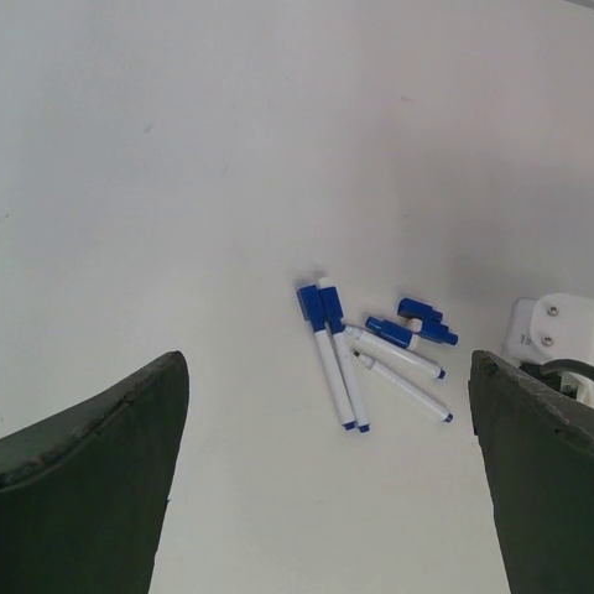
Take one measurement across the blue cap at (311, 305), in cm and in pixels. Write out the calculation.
Actual size ~ 3.2 cm
Edges: (306, 286), (318, 330)
Size in pixels = sqrt((318 - 306)**2 + (330 - 286)**2) = 46 px
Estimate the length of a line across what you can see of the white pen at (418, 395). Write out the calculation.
Actual size ~ 8.5 cm
Edges: (357, 353), (452, 418)
Size in pixels = sqrt((452 - 357)**2 + (418 - 353)**2) = 115 px
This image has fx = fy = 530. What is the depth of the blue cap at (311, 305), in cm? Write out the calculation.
Depth = focal length * actual size / size in pixels = 530 * 3.2 / 46 = 36.9 cm
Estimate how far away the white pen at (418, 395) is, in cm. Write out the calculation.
Depth = focal length * actual size / size in pixels = 530 * 8.5 / 115 = 39.2 cm
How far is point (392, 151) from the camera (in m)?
0.45
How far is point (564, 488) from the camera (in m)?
0.09
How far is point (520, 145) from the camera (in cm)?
49.5
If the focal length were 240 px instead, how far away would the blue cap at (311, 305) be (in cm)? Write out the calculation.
Depth = focal length * actual size / size in pixels = 240 * 3.2 / 46 = 16.7 cm
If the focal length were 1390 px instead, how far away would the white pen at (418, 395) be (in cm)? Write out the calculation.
Depth = focal length * actual size / size in pixels = 1390 * 8.5 / 115 = 102.7 cm
